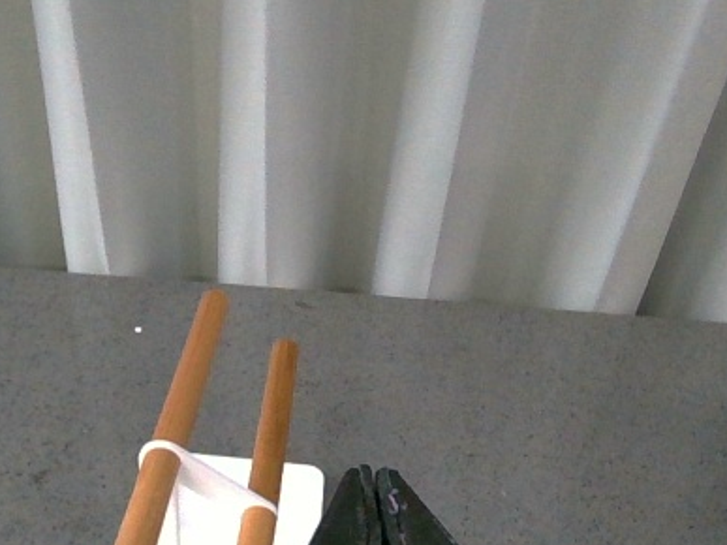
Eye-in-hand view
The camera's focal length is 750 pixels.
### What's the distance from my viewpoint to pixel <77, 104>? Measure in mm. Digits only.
554

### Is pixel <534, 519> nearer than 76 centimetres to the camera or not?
yep

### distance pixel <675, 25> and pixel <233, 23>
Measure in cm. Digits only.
31.2

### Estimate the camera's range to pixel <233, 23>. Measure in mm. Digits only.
544

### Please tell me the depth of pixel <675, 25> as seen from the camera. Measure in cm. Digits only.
56.5

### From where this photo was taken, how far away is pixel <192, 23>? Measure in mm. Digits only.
576

